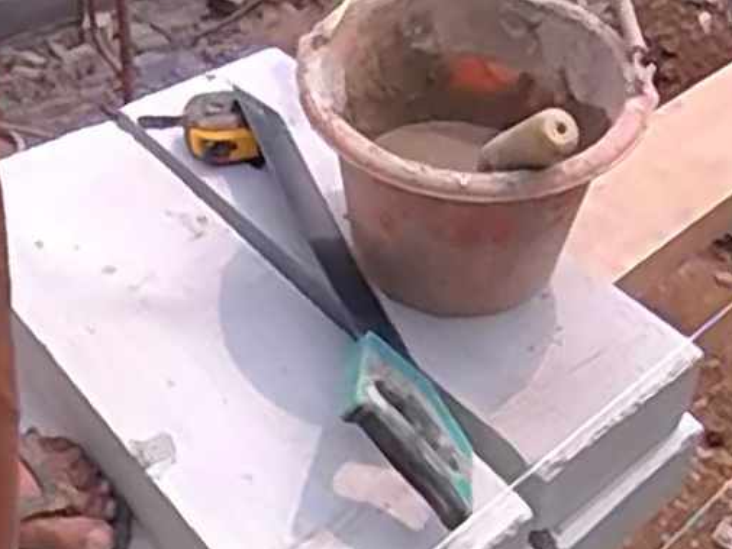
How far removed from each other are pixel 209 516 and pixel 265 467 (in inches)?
2.19

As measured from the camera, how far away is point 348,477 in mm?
814

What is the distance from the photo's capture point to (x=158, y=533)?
87.6cm

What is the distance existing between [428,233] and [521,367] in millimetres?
141

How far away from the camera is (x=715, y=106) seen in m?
1.470

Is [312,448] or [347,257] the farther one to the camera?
[347,257]

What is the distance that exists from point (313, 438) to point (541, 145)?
0.892 feet

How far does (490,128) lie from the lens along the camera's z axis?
99.0 cm

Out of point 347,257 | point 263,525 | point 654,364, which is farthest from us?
point 347,257

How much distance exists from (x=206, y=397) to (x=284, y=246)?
17.2 centimetres

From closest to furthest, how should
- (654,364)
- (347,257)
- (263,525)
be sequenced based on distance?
(263,525) < (654,364) < (347,257)

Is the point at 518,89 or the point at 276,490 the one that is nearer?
the point at 276,490

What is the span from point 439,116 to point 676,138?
0.511m

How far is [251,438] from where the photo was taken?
84.1 centimetres

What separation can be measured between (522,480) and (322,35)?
1.214 ft

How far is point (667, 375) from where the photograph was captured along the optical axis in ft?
2.896

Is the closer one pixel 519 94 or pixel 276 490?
pixel 276 490

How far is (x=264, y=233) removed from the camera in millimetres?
1001

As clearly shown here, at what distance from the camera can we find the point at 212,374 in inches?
34.97

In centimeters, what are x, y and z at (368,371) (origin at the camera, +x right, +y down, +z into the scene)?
(0.3, 6.7, 79.5)

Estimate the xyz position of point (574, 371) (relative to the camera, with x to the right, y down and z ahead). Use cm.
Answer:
(16.4, 7.6, 88.0)

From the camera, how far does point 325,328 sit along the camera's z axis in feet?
3.019

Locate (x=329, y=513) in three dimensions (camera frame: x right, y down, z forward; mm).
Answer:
(-24, 165, 797)
